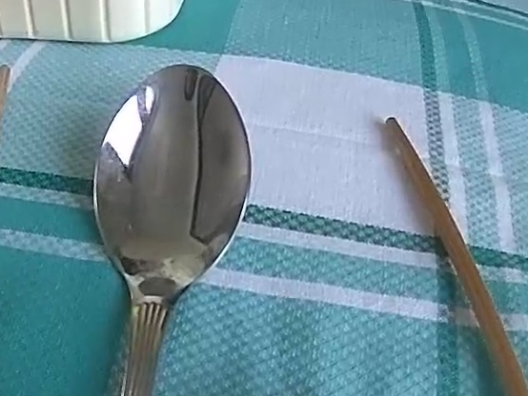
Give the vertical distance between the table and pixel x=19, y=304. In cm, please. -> 0.0 cm
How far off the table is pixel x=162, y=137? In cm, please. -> 1.7 cm
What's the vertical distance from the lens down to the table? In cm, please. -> 12.0 cm
